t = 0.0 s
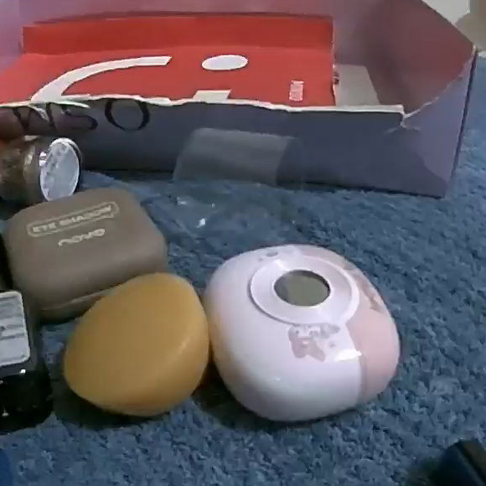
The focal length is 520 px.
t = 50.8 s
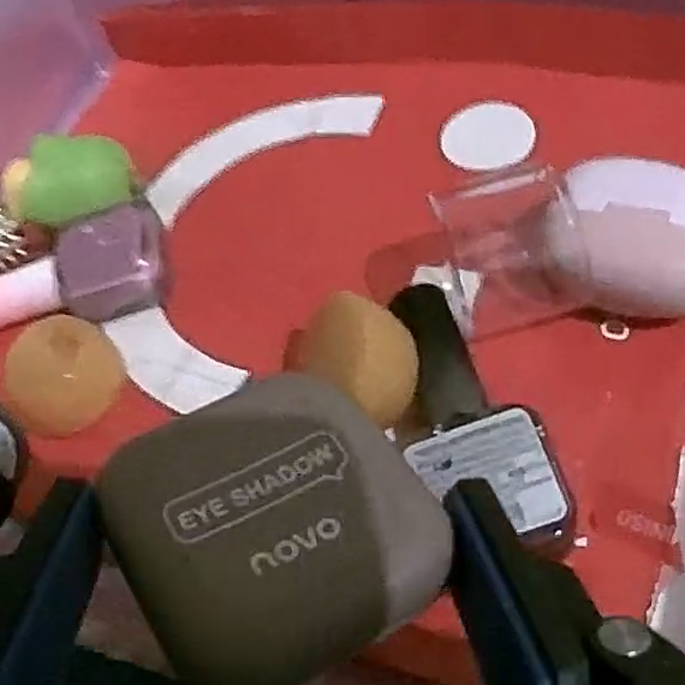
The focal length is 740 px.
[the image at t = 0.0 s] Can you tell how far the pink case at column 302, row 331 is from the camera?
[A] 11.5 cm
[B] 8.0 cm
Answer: [A]
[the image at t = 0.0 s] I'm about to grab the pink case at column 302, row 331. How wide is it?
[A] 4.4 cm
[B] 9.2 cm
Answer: [A]
